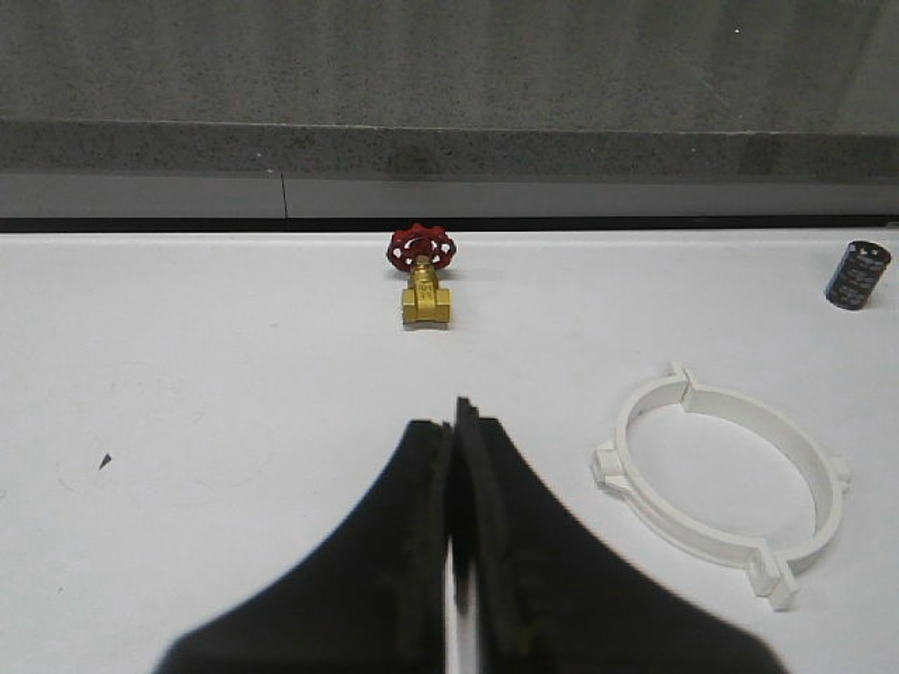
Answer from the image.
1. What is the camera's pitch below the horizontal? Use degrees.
Around 42°
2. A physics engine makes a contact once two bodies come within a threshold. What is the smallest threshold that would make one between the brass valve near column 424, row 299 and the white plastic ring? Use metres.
Around 0.13 meters
